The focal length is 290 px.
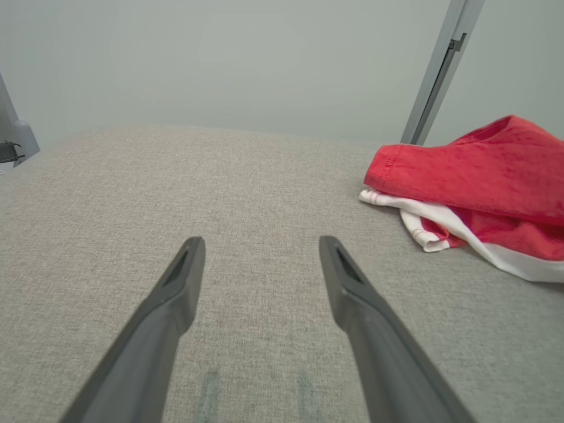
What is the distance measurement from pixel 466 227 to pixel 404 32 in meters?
0.498

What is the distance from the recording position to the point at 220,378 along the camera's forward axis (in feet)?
0.490

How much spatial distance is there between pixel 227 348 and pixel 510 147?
0.824 feet

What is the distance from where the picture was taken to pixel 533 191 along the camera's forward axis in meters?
0.212

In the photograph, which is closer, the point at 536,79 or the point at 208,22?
the point at 208,22

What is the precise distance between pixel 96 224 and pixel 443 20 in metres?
0.683

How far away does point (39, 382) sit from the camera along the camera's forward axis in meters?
0.138

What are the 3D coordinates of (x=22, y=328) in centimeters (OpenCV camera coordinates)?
(-15.0, 6.8, 15.8)

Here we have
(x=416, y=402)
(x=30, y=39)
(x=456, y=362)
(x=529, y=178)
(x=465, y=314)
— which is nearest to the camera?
(x=416, y=402)

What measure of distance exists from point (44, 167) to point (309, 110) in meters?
0.512

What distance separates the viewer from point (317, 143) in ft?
1.314

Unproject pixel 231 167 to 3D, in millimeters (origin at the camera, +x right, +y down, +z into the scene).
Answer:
(-54, -46, 310)

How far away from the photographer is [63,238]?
21.1cm

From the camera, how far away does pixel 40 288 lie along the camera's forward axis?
0.581ft

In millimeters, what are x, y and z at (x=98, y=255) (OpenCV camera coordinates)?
(-130, 32, 200)

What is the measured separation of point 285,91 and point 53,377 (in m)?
0.612

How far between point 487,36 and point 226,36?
523mm

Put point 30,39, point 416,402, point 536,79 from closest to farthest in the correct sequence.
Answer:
point 416,402
point 30,39
point 536,79

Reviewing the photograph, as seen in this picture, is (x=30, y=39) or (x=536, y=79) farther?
(x=536, y=79)

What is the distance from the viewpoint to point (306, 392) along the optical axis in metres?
0.149

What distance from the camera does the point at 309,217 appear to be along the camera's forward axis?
0.251 metres

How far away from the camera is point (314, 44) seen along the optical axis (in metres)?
0.572

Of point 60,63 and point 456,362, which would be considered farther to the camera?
point 60,63
